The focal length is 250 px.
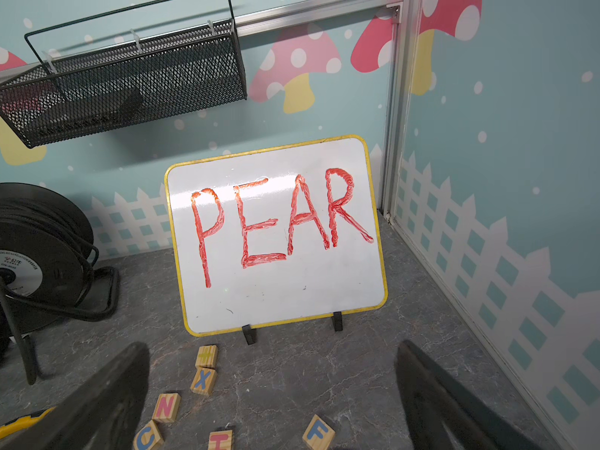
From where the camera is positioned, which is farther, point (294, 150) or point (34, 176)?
point (34, 176)

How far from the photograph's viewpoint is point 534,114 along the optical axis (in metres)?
0.325

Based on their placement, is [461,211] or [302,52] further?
[302,52]

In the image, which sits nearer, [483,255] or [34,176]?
[483,255]

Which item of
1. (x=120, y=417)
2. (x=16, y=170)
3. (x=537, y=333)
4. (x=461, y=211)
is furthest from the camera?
(x=16, y=170)

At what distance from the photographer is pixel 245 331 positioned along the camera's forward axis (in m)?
0.426

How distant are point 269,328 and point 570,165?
0.444 m

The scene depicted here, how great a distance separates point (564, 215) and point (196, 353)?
1.751ft

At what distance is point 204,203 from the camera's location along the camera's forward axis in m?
0.417

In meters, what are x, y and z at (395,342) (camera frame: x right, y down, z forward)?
(0.149, 0.174, 0.427)

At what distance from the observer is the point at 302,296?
17.39 inches

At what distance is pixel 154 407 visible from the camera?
354 mm

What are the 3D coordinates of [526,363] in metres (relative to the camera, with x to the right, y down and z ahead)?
(0.324, 0.186, 0.409)

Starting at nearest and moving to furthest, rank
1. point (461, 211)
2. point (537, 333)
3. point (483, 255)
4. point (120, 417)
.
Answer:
point (120, 417), point (537, 333), point (483, 255), point (461, 211)

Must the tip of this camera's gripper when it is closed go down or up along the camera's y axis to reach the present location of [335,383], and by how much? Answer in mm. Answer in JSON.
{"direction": "down", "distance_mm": 169}

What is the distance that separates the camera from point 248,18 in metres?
0.450

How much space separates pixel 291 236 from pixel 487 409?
37.2 cm

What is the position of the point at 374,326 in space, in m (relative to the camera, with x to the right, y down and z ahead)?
(0.123, 0.161, 0.450)

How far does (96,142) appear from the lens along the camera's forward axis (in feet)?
1.725

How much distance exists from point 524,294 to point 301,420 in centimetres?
34.6

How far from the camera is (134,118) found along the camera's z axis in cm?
37.8

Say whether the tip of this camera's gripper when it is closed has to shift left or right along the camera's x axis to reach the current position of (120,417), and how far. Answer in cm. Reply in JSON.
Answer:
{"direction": "left", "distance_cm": 4.3}

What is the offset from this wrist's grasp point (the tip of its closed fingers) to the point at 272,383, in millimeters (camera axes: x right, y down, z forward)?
(-34, 176, 289)

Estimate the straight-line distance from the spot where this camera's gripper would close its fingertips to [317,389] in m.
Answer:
0.334

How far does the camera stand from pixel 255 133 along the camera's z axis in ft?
1.917

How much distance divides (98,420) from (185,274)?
0.386 metres

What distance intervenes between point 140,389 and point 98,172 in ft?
2.203
